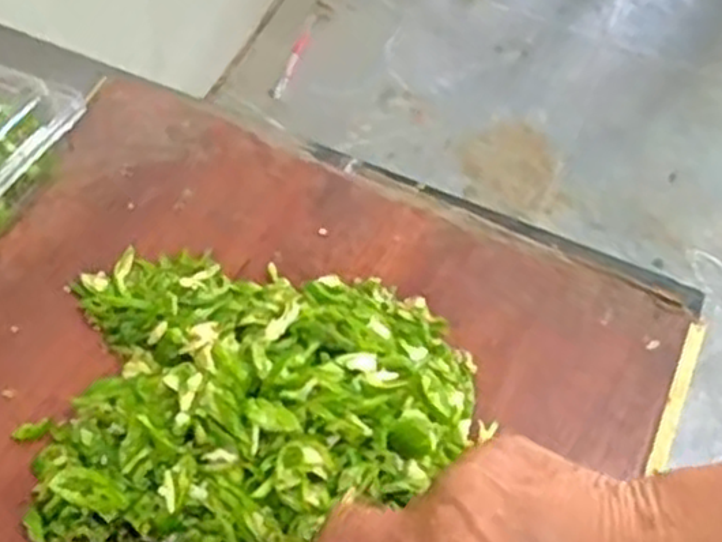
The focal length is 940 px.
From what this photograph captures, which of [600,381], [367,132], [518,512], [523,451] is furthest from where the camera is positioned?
[367,132]

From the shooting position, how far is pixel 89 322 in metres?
0.507

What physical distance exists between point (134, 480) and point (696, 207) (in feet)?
5.257

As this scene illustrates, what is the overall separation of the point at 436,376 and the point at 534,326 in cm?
8.2

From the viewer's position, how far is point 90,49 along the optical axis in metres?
1.345

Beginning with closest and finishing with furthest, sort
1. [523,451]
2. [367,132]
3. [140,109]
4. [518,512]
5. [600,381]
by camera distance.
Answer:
[518,512] < [523,451] < [600,381] < [140,109] < [367,132]

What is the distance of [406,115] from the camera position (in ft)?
6.039

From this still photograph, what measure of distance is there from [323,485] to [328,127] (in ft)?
4.671

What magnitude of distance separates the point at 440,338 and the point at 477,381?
31mm

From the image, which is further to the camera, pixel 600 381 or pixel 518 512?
pixel 600 381

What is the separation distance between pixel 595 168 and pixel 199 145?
4.582ft

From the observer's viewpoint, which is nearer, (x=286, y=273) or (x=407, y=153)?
(x=286, y=273)

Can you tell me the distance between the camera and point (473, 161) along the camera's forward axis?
1.835 m

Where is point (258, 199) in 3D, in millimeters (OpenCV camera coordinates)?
(-64, -44, 579)

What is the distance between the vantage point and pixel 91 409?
0.452m

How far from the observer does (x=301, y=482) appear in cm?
44.1

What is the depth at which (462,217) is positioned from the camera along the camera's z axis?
587 mm

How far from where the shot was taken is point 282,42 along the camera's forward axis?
6.224 ft

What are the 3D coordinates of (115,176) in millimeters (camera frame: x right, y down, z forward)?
(-153, -59, 577)

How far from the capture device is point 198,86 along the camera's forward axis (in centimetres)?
167.7

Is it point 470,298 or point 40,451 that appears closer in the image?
point 40,451

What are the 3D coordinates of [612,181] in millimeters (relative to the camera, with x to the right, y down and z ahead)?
(485, -172, 1863)

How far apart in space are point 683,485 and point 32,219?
1.289 feet
